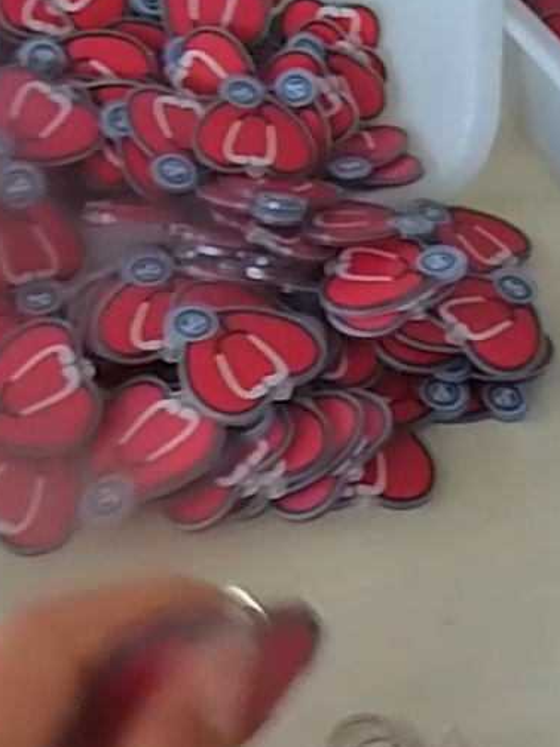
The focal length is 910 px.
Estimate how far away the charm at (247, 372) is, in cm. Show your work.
Endpoints: (168, 343), (327, 343)
Physical span ≈ 5.6 cm
Span in pixels = 327 − 168 = 159 px
Depth = focal length × physical span ÷ span in pixels = 910 × 5.6 ÷ 159 = 32.1 cm
